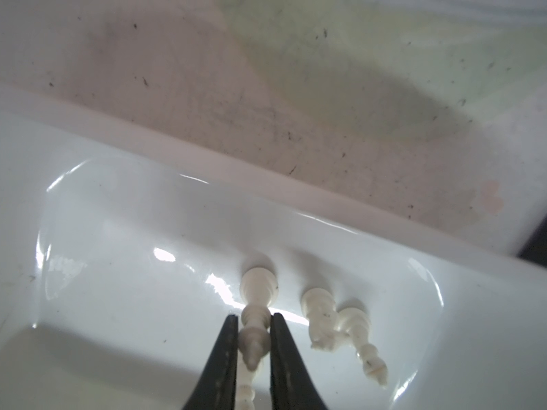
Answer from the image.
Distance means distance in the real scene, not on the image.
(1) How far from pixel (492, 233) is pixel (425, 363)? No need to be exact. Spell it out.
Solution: eight centimetres
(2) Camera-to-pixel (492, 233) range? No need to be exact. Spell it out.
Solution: thirteen centimetres
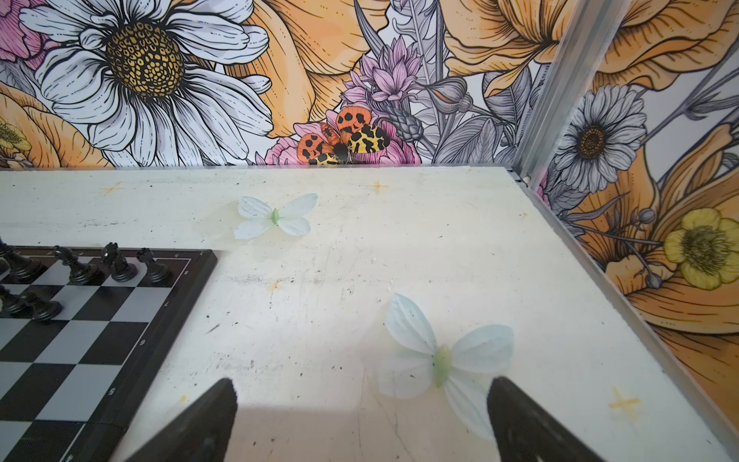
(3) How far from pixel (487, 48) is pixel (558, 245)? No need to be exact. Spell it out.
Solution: twenty-six centimetres
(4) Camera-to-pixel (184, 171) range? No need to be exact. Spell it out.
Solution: forty centimetres
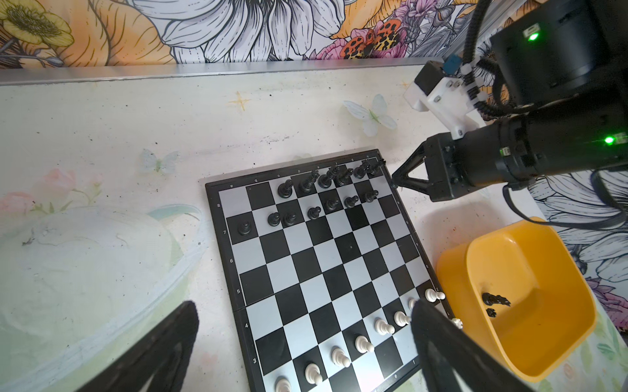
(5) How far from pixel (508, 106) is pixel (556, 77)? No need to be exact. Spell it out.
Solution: five centimetres
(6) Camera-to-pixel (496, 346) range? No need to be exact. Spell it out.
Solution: twenty-seven centimetres
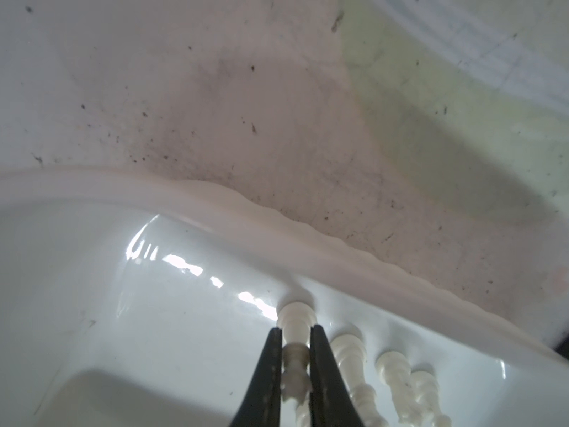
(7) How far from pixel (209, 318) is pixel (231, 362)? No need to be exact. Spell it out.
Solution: three centimetres
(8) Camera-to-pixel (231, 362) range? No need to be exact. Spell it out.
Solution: thirteen centimetres
